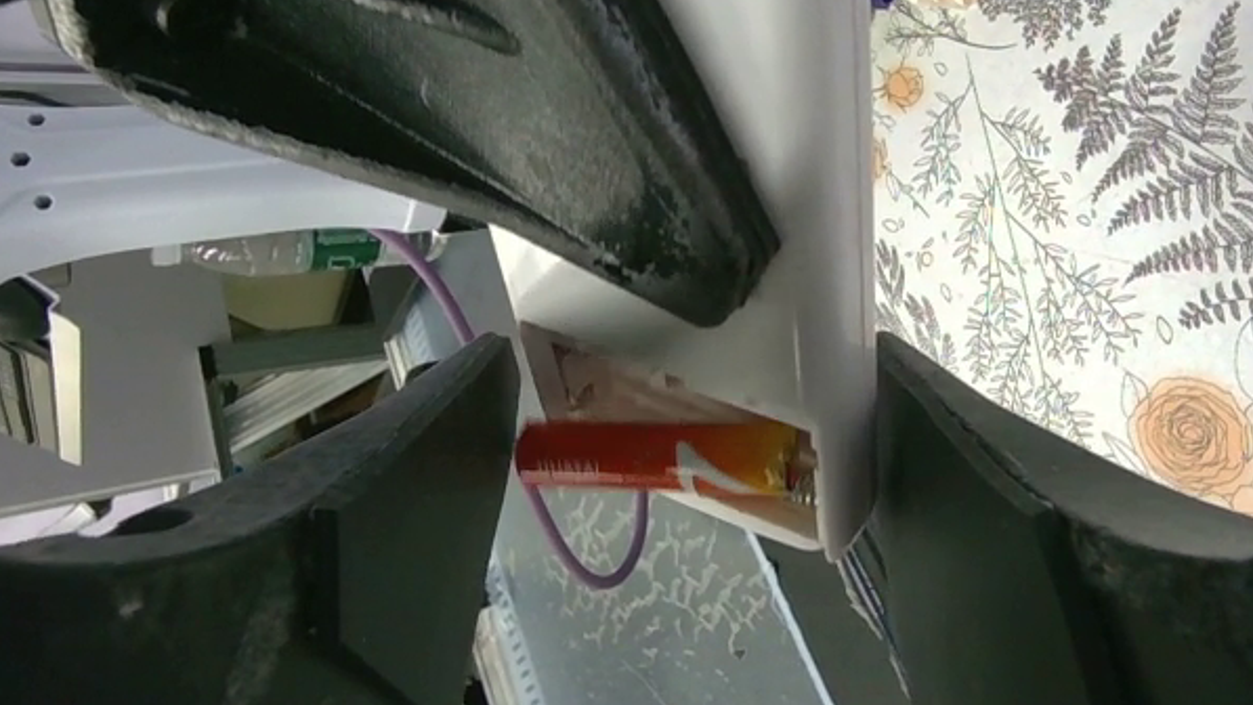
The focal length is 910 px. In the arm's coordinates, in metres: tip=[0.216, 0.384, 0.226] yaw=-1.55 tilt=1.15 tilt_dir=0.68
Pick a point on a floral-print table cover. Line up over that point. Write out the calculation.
Floral-print table cover: at (1228, 278)
Where the gripper would land: (685, 346)
Offset right in the picture ≈ -0.011 m (measured in the arm's xy plane; from this camera angle, the point appears right of the landing spot)
Offset up in the picture ≈ -0.006 m (measured in the arm's xy plane; from this camera angle, the point appears above the landing spot)
Picture right, in the arm's axes = (cos(yaw), sin(yaw)) = (cos(-1.55), sin(-1.55)) = (0.021, -1.000)
Picture up, in the arm's axes = (-sin(yaw), cos(yaw)) = (1.000, 0.021)
Move = offset right × picture right + offset up × picture up = -0.011 × (0.021, -1.000) + (-0.006) × (1.000, 0.021) = (-0.006, 0.011) m
New position = tip + move = (0.216, 0.384) + (-0.006, 0.011) = (0.210, 0.395) m
Length of the move = √((-0.006)² + 0.011²) = 0.013 m
Lined up already (within 0.02 m)? 0.013 < 0.02, so yes
